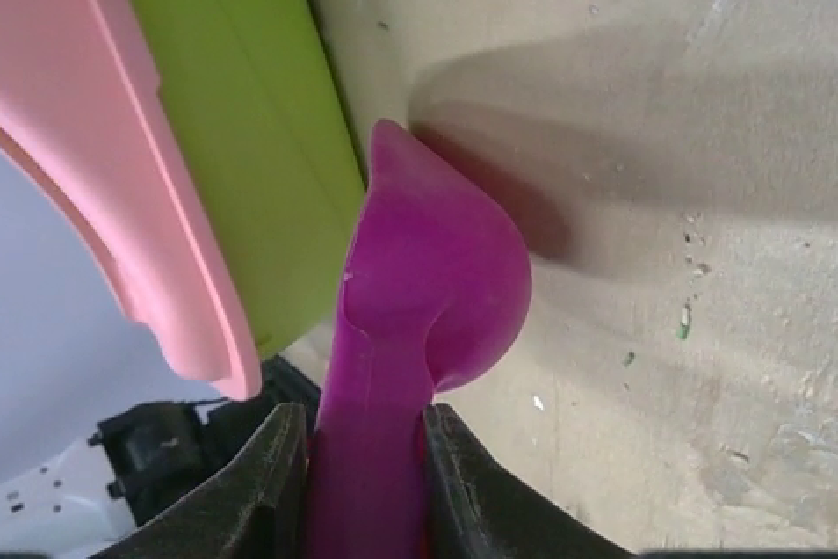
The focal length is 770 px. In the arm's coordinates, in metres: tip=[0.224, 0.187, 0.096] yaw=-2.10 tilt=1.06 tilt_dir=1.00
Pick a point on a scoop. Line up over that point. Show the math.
Scoop: pixel (434, 289)
Spot straight below the gripper: (695, 261)
Error right in the image ≈ -0.021 m
Error up in the image ≈ 0.000 m
Image right, in the arm's axes = (cos(yaw), sin(yaw)) = (cos(-2.10), sin(-2.10)) = (-0.505, -0.863)
Image up, in the arm's axes = (-sin(yaw), cos(yaw)) = (0.863, -0.505)
Move = error right × image right + error up × image up = -0.021 × (-0.505, -0.863) + 0.000 × (0.863, -0.505) = (0.011, 0.018) m
Target = tip + move = (0.224, 0.187) + (0.011, 0.018) = (0.235, 0.205) m
Length of the move = √(0.011² + 0.018²) = 0.021 m
Lined up before the move (within 0.02 m)? 0.021 ≥ 0.02, so no
